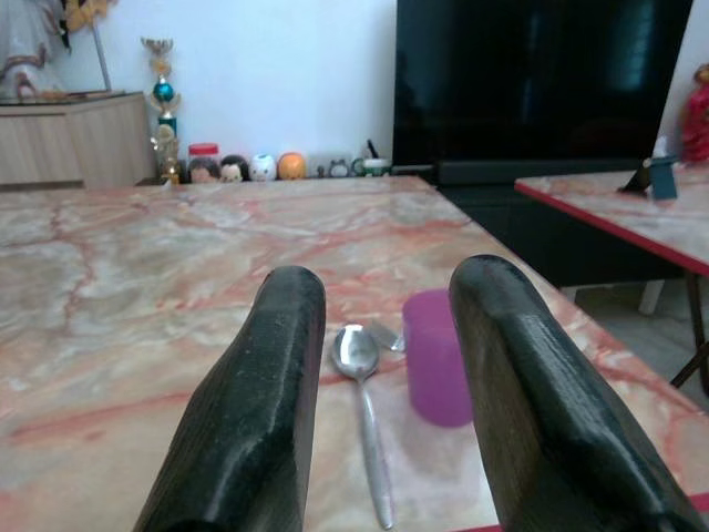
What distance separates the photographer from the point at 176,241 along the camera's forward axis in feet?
2.241

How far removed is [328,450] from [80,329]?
308 mm

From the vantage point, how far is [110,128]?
123.2cm

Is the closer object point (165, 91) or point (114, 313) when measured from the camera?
point (114, 313)

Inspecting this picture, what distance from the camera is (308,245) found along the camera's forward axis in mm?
661

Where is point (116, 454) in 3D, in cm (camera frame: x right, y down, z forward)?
(-17.0, 13.5, 30.7)

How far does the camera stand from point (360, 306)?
1.621 ft

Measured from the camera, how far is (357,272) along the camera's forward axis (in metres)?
0.576

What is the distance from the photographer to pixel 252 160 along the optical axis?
1.628 metres

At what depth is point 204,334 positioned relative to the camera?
1.456 feet

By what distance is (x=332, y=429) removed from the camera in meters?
0.328

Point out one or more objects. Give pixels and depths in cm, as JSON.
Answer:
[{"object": "spoon", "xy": [367, 395], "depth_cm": 36.0}]

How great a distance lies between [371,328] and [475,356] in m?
0.358

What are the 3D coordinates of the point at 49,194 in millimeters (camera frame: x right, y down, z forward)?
(-667, -146, 943)

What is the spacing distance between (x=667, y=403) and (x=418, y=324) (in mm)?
216

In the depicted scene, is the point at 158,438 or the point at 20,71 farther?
the point at 20,71

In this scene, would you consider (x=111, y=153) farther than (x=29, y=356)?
Yes

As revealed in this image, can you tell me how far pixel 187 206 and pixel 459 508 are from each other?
751 millimetres
